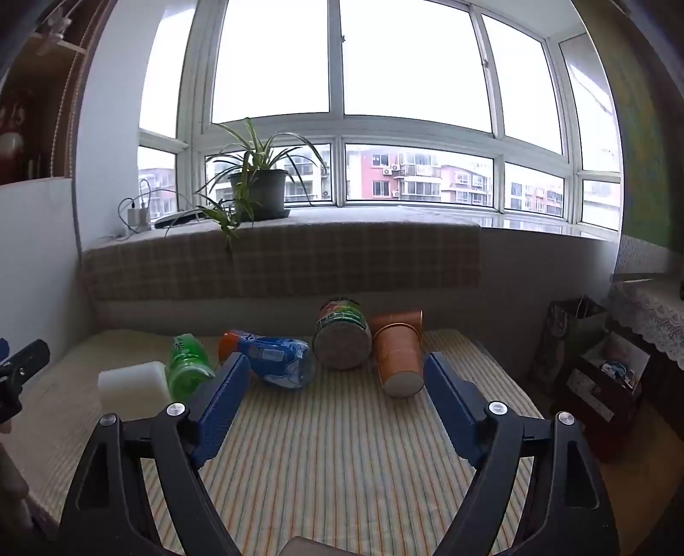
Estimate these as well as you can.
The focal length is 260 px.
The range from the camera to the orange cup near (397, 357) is 31cm.
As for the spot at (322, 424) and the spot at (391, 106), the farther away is the spot at (391, 106).
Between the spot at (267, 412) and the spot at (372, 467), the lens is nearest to the spot at (372, 467).
